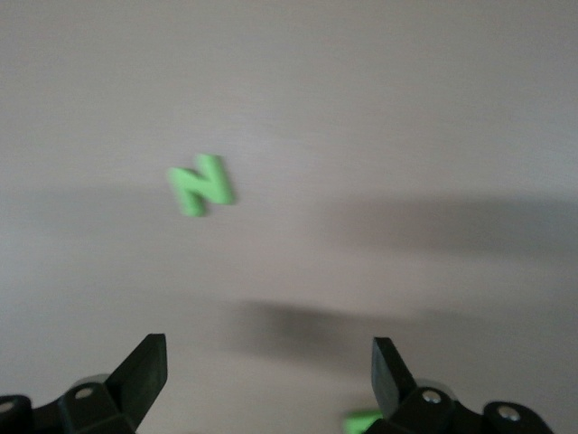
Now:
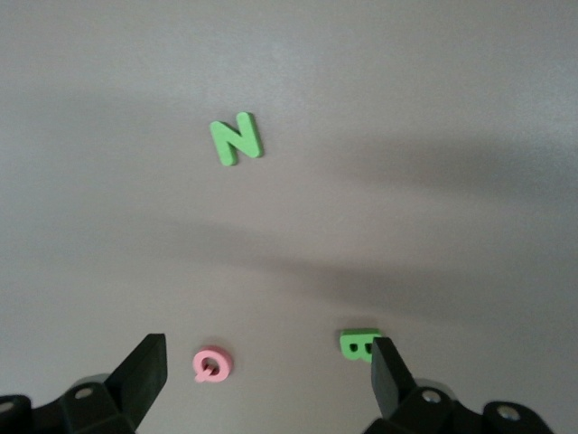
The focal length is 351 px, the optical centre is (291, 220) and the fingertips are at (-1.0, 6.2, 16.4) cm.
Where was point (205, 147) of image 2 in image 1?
[163, 199]
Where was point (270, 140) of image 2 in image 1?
[239, 184]
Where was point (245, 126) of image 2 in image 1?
[209, 170]
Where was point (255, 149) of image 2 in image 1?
[223, 195]
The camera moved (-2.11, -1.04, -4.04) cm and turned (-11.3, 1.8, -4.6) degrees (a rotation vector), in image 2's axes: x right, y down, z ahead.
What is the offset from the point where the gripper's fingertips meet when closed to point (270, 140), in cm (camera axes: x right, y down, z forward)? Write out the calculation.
In image 1: (239, 184)
Lens distortion: small
Corrected for the turn = (239, 184) rotated by (11.3, -1.8, 4.6) degrees = (231, 107)
Parallax in x = 231 − 270 = -39 px
Pixels from centre = 231 − 291 = -60 px
Depth = (focal length × move right − pixels from centre × move ahead) ÷ parallax = (351 × (-2.11) − (-60) × (-4.04)) ÷ (-39) = (-740.61 − 242.4) ÷ (-39) = -983.01 ÷ (-39) = 25.2 cm
Right of the camera = (x − centre x) × depth ÷ focal length = (270 − 291) × 25.2 ÷ 351 = -1.5 cm
Down from the camera = (y − centre y) × depth ÷ focal length = (140 − 220) × 25.2 ÷ 351 = -5.7 cm
Offset = (right, down, depth) − fingertips = (-1.5, -5.7, 25.2) − (-1.0, 6.2, 16.4) = (-0.5, -11.9, 8.8) cm
Is that point where the fingertips would close? no
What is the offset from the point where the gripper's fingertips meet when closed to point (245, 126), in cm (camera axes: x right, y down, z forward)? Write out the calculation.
In image 1: (209, 170)
Lens distortion: small
Corrected for the turn = (209, 170) rotated by (11.3, -1.8, 4.6) degrees = (200, 88)
Parallax in x = 200 − 245 = -45 px
Pixels from centre = 200 − 291 = -91 px
Depth = (focal length × move right − pixels from centre × move ahead) ÷ parallax = (351 × (-2.11) − (-91) × (-4.04)) ÷ (-45) = (-740.61 − 367.64) ÷ (-45) = -1108.25 ÷ (-45) = 24.6 cm
Right of the camera = (x − centre x) × depth ÷ focal length = (245 − 291) × 24.6 ÷ 351 = -3.2 cm
Down from the camera = (y − centre y) × depth ÷ focal length = (126 − 220) × 24.6 ÷ 351 = -6.6 cm
Offset = (right, down, depth) − fingertips = (-3.2, -6.6, 24.6) − (-1.0, 6.2, 16.4) = (-2.2, -12.8, 8.2) cm
Is that point where the fingertips would close? no
